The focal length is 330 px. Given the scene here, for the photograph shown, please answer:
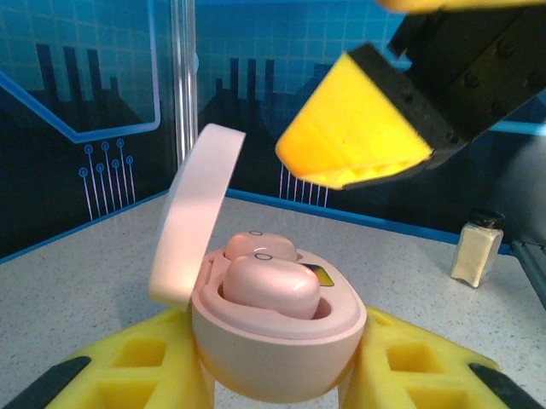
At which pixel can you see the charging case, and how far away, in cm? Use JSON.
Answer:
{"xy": [275, 336], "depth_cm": 5.9}

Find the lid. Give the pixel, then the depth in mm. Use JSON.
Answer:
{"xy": [189, 223], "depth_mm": 60}

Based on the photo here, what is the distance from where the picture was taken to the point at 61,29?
522 millimetres

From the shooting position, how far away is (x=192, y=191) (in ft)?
0.20

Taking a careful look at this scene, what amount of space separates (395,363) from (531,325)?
17.94 inches

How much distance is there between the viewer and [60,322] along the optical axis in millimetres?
366

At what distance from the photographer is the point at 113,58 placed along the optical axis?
24.24 inches

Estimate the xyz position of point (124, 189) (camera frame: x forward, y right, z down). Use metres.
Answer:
(0.700, -0.315, -0.031)

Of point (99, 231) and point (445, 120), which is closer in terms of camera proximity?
point (445, 120)

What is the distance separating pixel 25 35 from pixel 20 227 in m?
0.29

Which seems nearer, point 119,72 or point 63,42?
point 63,42

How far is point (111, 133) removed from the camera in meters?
0.64

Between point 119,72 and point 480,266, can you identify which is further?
point 119,72

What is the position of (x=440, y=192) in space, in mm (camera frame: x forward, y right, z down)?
(646, 328, -22)

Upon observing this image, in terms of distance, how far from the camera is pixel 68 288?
422mm

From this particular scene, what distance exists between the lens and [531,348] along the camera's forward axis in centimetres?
36.5

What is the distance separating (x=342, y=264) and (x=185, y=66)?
570 mm

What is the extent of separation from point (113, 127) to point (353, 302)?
0.68m

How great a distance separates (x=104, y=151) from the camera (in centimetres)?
63.7
